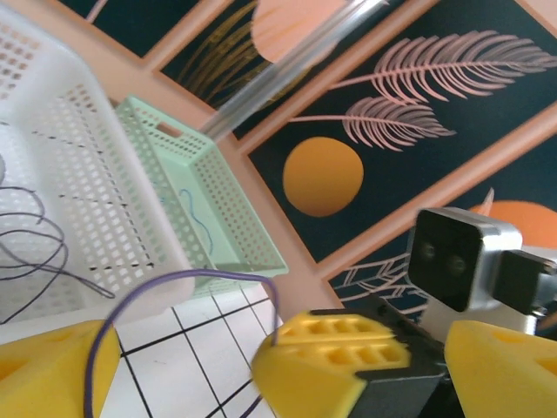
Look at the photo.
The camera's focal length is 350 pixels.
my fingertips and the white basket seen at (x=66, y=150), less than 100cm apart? Yes.
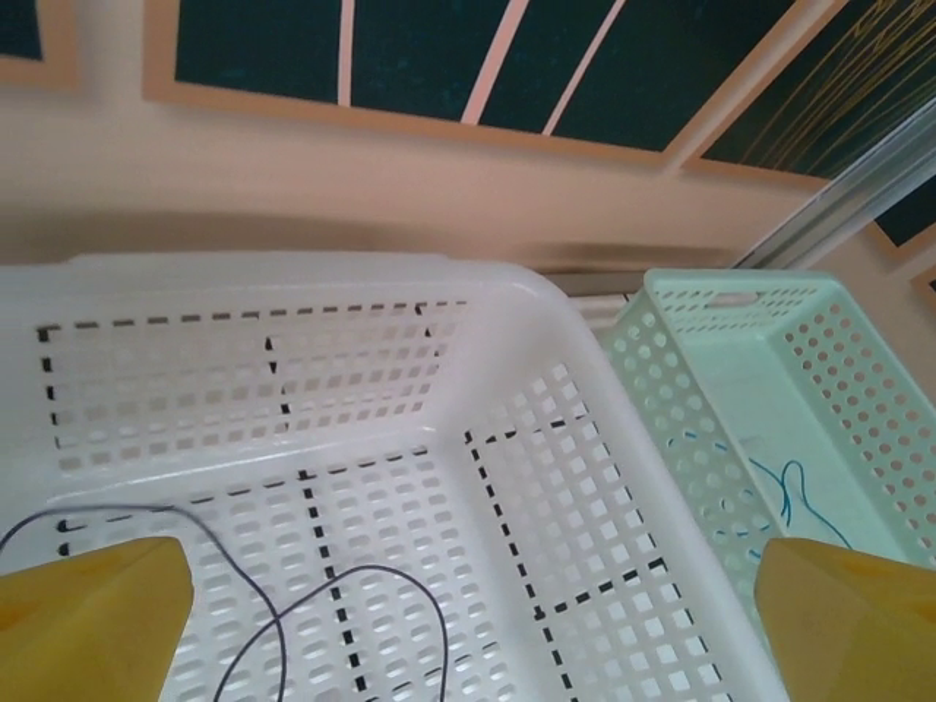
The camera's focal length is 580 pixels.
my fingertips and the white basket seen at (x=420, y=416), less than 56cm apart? Yes.
